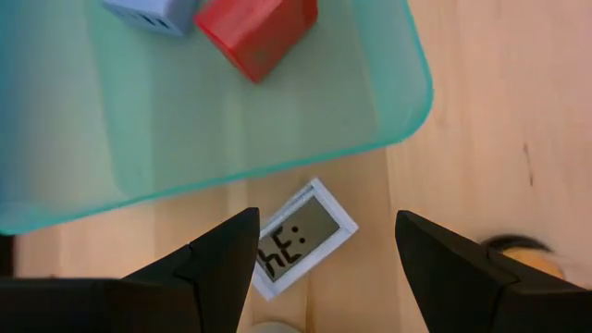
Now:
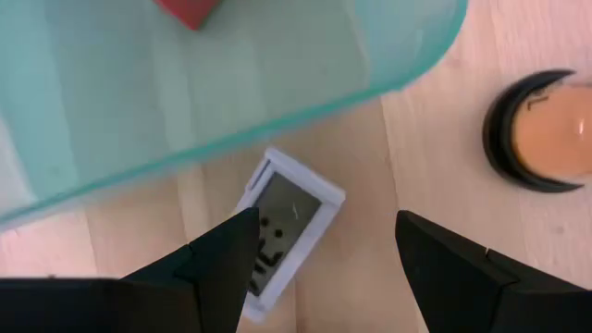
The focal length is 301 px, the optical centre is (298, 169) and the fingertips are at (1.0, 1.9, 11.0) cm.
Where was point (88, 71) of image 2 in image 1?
[174, 107]
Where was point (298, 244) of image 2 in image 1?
[317, 251]
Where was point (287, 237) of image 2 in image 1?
[308, 244]
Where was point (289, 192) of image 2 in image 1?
[318, 211]
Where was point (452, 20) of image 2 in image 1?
[427, 96]
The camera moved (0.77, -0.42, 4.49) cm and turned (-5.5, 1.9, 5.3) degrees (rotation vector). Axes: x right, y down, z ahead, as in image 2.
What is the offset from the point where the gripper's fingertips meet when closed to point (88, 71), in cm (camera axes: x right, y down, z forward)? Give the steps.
In image 1: (174, 107)
Lens distortion: small
With the camera's turn undone = (174, 107) rotated by (5.5, -1.9, -5.3) degrees = (152, 88)
Parallax in x = 152 - 88 = 64 px
Pixels from centre = 152 - 298 = -146 px
Depth = (focal length * move right - pixels from centre * move ahead) / parallax = (301 * 0.77 - (-146) * 4.49) / 64 = (231.77 - (-655.54)) / 64 = 887.31 / 64 = 13.9 cm
Right of the camera ≈ -9.9 cm
Down from the camera ≈ -4.6 cm
From the fingertips = (right, down, depth) - fingertips = (-9.9, -4.6, 13.9) - (1.0, 1.9, 11.0) = (-10.9, -6.5, 2.9) cm
Would the fingertips close on that exact spot? no
